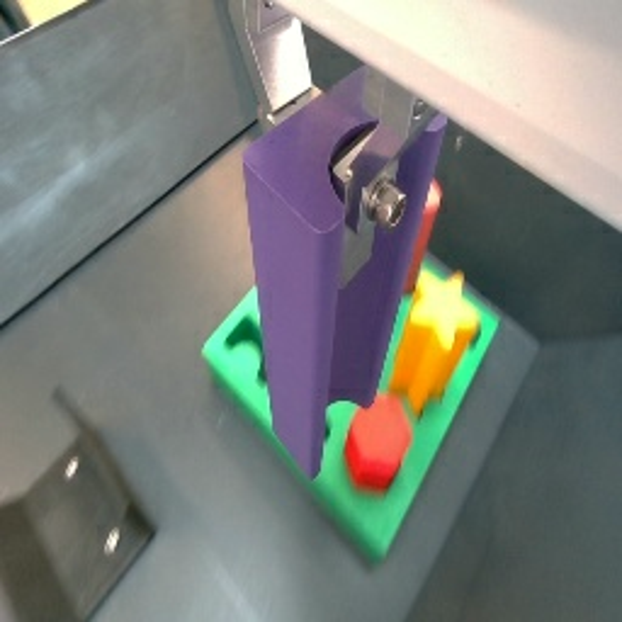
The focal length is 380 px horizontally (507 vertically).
Judge whether pixel (151, 375) lies more than 22 centimetres away from the camera. Return a boolean.
True
Judge whether pixel (297, 584) lies more than 20 centimetres away from the camera. Return a boolean.
True
Judge whether pixel (244, 467) lies more than 20 centimetres away from the camera. Return a boolean.
True
Judge whether pixel (229, 509) lies more than 17 centimetres away from the camera. Return a boolean.
True
Judge whether pixel (601, 564) lies more than 10 centimetres away from the camera. Return a boolean.
True
Judge whether pixel (355, 346) lies more than 10 centimetres away from the camera. Return a boolean.
True
the depth at pixel (161, 528)?
37 centimetres
What's the length of the vector from pixel (161, 528) to pixel (355, 346)?
27 centimetres
